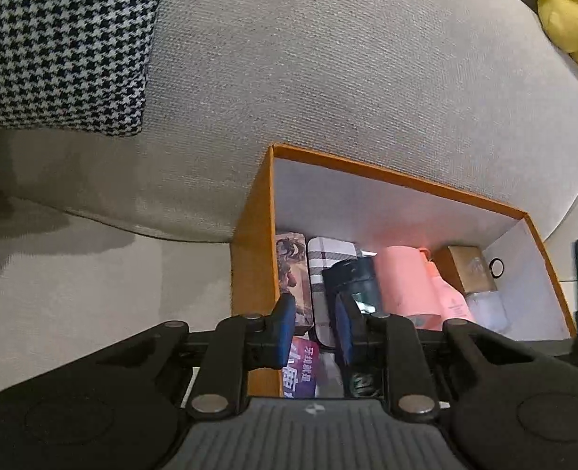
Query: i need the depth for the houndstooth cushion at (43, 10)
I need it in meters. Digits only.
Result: 0.120
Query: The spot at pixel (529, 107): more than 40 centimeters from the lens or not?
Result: no
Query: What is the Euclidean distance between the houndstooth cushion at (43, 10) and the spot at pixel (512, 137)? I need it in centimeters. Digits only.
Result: 38.7
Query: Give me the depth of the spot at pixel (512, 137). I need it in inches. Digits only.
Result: 11.3
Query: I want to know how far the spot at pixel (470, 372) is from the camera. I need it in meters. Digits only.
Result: 0.067
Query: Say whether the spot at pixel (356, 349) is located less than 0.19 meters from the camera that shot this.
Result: yes
